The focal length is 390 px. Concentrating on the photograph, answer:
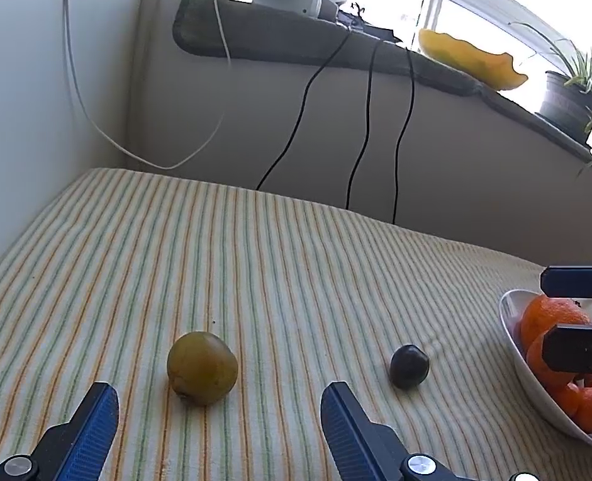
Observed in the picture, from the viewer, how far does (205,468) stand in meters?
0.136

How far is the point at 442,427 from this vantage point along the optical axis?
193mm

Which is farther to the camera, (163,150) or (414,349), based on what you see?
(163,150)

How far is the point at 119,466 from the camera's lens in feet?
0.405

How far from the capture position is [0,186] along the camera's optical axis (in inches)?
7.56

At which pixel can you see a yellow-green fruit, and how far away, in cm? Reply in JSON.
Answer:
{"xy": [201, 376], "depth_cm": 15.7}

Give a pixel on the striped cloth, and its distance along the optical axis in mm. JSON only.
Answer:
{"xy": [227, 260], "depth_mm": 270}

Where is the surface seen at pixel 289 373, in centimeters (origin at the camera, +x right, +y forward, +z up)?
(-0.2, 19.9, -7.1)

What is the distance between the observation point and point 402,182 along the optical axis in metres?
0.563

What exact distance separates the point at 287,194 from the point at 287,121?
0.103 m

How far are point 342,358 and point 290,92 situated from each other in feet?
1.189

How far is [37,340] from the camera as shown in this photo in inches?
6.33

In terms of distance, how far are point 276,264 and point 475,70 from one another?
1.564 feet

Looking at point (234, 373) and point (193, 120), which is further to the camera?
point (193, 120)

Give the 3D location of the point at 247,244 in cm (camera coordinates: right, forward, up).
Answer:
(-3.7, 29.4, -0.3)

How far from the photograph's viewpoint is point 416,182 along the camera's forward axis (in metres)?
0.566

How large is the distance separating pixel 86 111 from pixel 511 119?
590mm

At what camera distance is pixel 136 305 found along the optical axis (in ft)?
0.679

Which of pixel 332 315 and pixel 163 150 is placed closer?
pixel 332 315

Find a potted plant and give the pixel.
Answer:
[573,83]

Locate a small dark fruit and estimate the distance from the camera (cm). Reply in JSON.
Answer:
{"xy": [411, 366], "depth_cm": 21.3}
